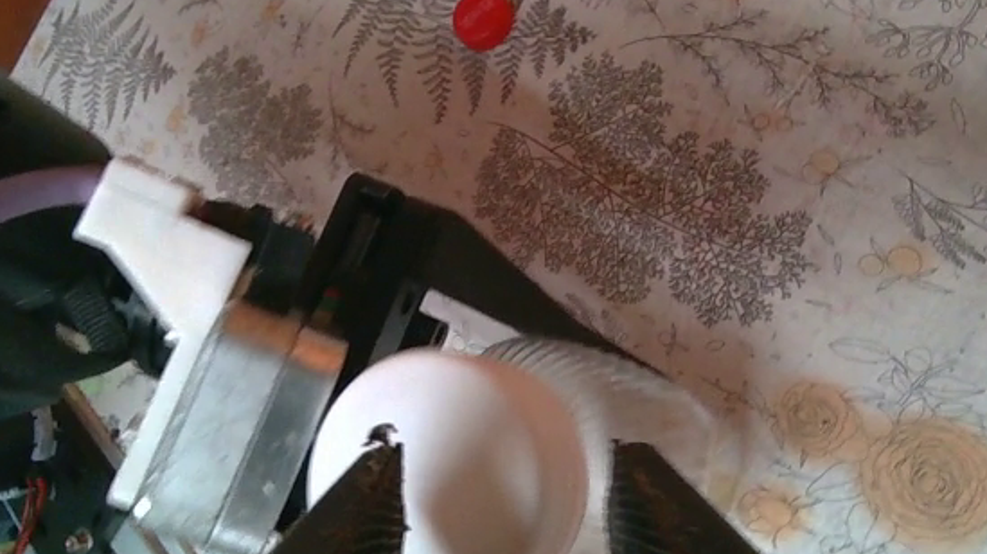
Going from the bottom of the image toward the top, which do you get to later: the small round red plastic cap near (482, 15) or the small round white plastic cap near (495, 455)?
the small round red plastic cap
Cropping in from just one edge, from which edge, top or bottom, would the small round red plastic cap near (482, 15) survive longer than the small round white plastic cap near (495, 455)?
bottom
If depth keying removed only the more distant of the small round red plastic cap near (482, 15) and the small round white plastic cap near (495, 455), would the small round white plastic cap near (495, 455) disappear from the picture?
no
